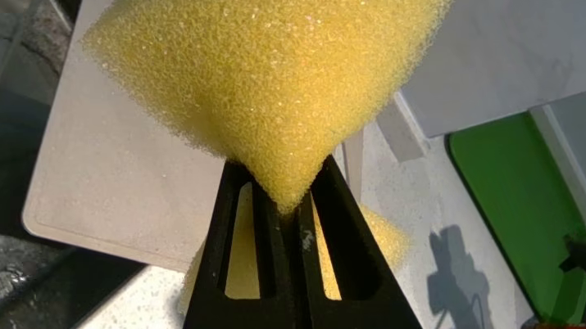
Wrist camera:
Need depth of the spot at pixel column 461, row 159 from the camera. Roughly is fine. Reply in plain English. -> Roughly 85 centimetres from the viewpoint.
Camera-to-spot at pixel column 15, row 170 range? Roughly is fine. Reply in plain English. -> I'd say 59 centimetres.
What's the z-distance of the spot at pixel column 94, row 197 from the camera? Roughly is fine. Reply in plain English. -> It's 42 centimetres away.
